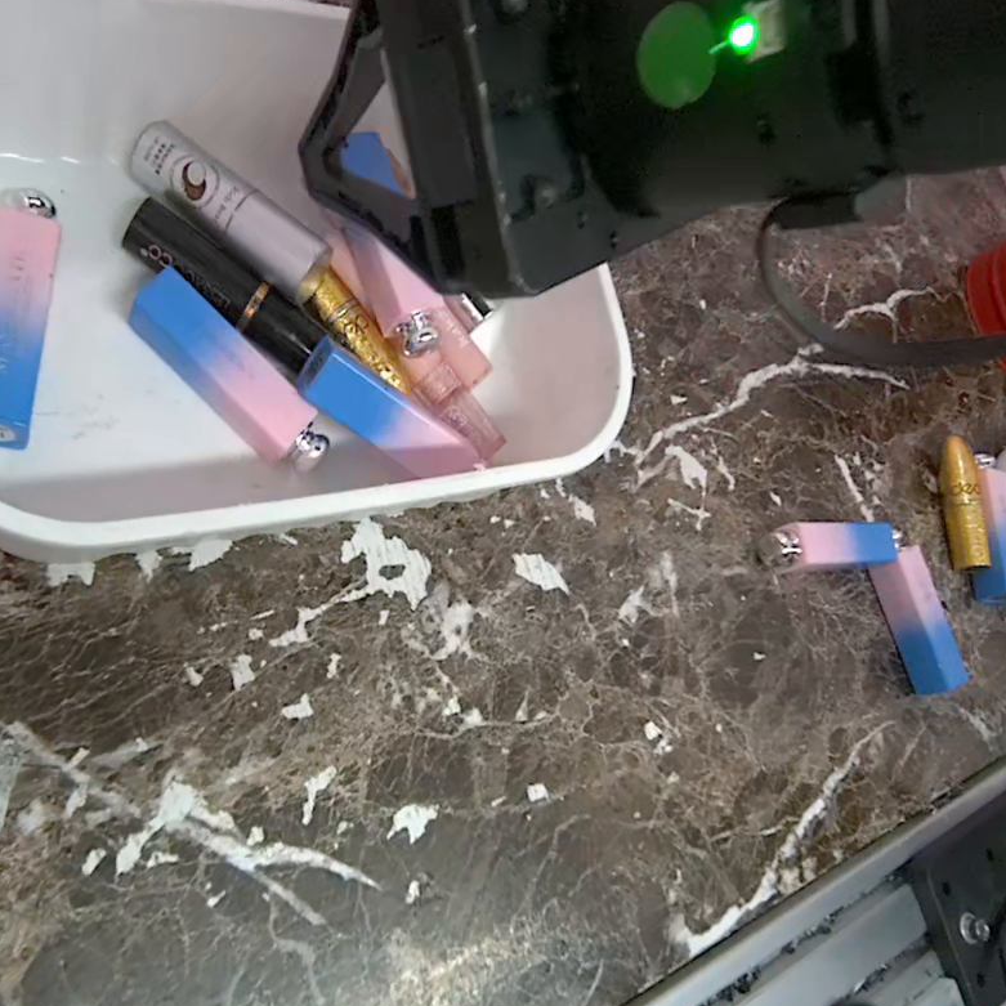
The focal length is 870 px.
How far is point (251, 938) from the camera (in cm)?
27.5
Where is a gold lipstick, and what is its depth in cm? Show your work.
Position in the image: (960, 475)
Opposite edges: (954, 435), (970, 568)
Apparent size = √((970 − 954)² + (568 − 435)²) = 134 px
Real size ≈ 7.1 cm
Distance from the camera = focal length × real size ÷ apparent size = 870 × 7.1 ÷ 134 = 46.1 cm
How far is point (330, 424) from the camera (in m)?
0.329
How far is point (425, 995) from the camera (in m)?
0.295
